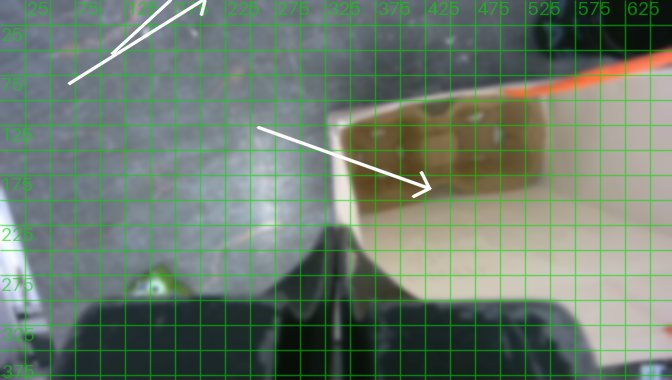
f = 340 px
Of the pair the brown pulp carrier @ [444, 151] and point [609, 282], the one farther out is the brown pulp carrier @ [444, 151].
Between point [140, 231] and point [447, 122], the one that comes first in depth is point [447, 122].
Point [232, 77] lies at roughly 36.0 centimetres from the camera.
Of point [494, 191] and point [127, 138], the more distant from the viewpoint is point [127, 138].
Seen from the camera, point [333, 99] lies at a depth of 37.2 centimetres.
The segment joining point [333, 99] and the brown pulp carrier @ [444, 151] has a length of 13.4 centimetres.
